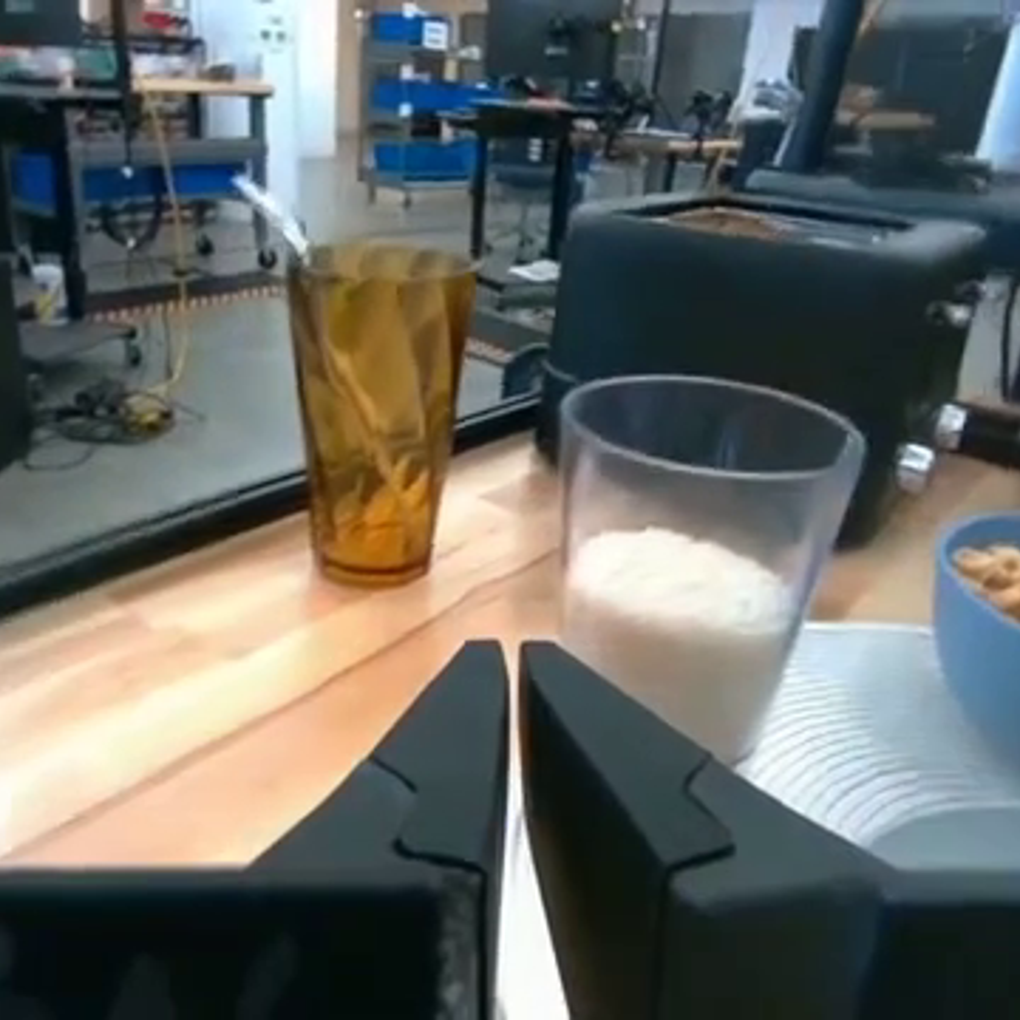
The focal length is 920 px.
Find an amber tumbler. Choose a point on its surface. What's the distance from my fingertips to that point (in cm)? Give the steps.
Where the fingertips would meet: pixel (513, 679), depth ~ 11.0 cm
Amber tumbler: pixel (378, 296), depth ~ 40.3 cm
Forward = object depth - fingertip depth = 40.3 - 11.0 = 29.3 cm
Right of the fingertips ~ -3.2 cm
Down from the fingertips ~ -11.7 cm
Total distance = sqrt(forward**2 + right**2 + down**2) = sqrt(29.3**2 + (-3.2)**2 + (-11.7)**2) = 31.7 cm
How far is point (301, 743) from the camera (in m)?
0.353
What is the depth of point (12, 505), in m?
2.422
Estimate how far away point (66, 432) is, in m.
2.922
